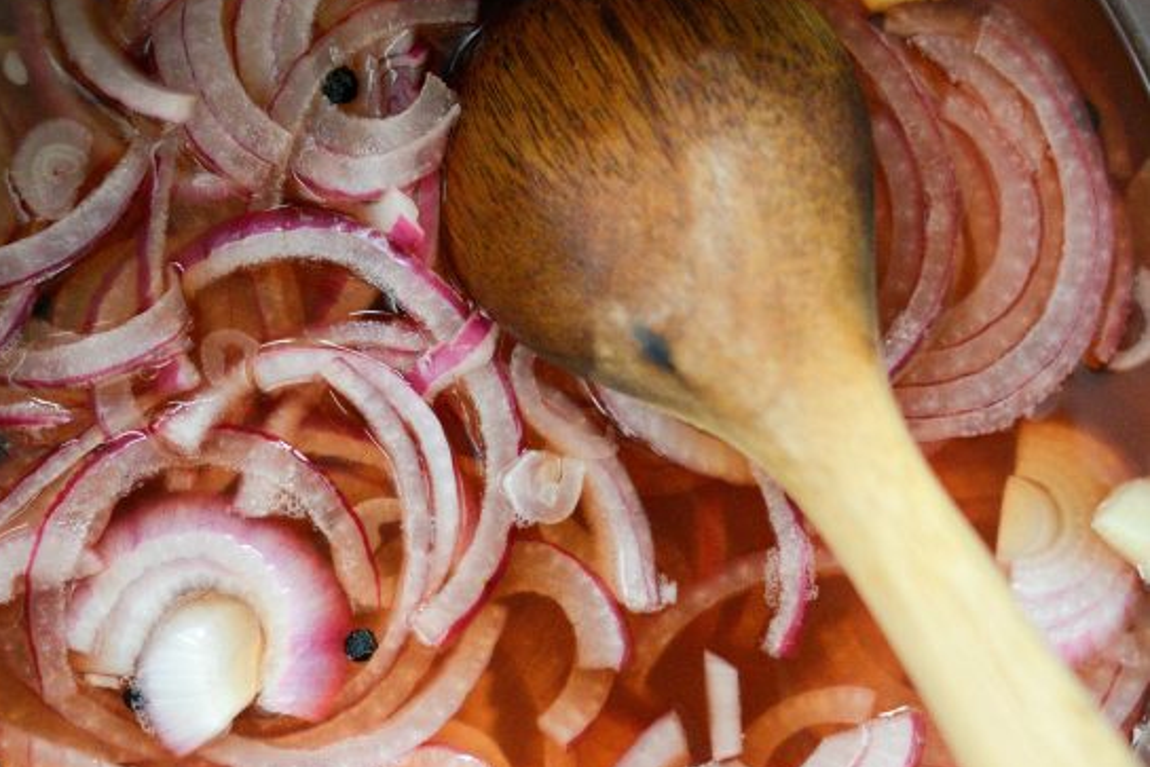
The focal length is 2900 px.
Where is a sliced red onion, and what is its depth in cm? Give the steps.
Position in the image: (1081, 241)
Edge pixels: (1011, 423), (1024, 28)
Size in the image = √((1024 − 1011)² + (423 − 28)²) = 395 px
Physical size ≈ 5.6 cm
Distance from the camera = focal length × physical size / size in the image = 2900 × 5.6 / 395 = 41.1 cm
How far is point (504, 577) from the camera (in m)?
0.41
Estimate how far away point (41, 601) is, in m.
0.41
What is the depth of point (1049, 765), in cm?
34.3
